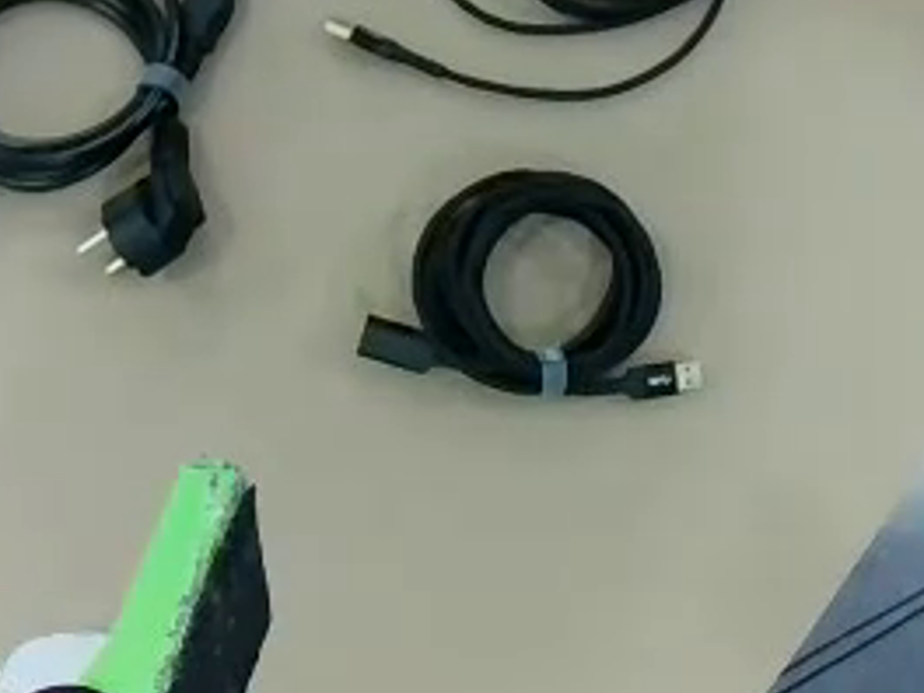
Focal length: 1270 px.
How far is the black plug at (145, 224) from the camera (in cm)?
53.5
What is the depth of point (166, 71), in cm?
53.2
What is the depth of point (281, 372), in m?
0.521
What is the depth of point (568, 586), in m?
0.516
